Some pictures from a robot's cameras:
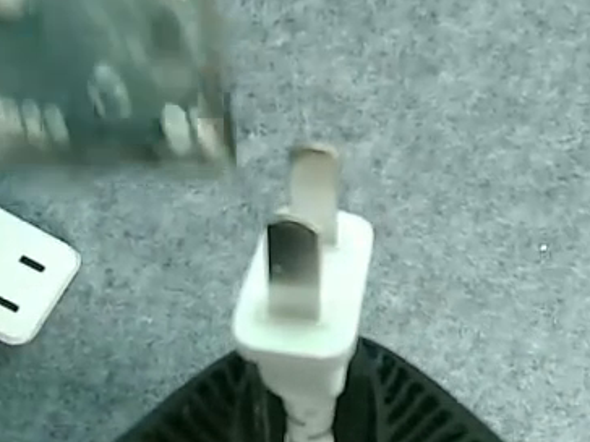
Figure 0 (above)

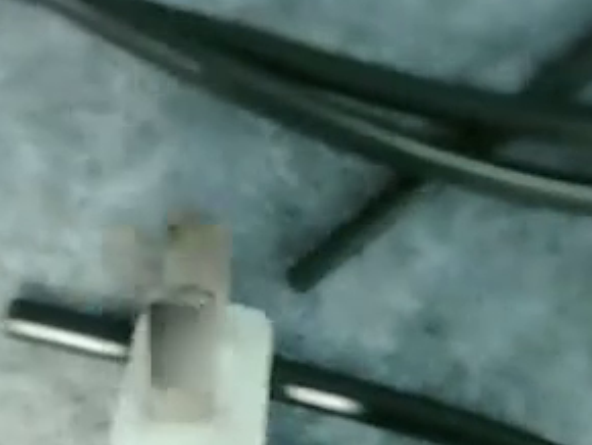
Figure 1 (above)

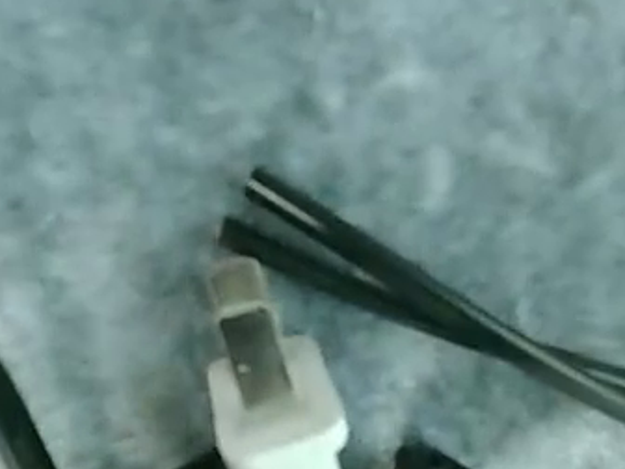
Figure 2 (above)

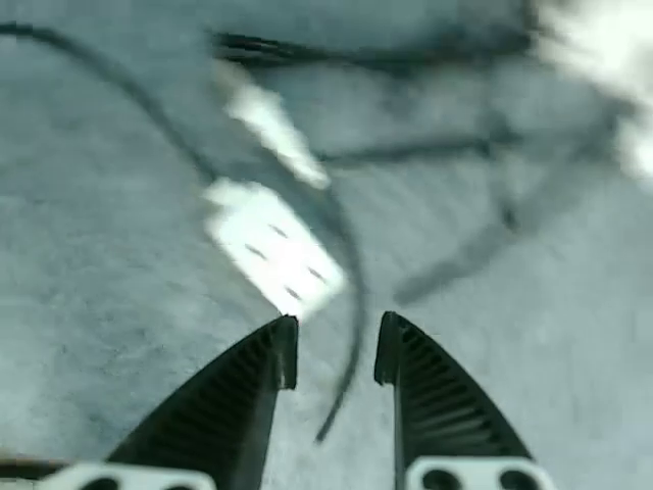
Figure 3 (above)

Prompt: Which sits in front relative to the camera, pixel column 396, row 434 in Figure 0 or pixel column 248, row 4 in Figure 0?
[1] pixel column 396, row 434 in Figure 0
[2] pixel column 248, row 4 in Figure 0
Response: 1

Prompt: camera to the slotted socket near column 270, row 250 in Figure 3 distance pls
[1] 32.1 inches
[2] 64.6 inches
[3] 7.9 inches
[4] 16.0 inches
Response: 3

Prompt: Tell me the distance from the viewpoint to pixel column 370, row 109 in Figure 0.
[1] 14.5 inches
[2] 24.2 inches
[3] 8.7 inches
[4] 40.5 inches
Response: 3

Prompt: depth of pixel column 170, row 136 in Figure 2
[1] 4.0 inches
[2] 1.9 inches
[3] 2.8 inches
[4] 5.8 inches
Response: 1

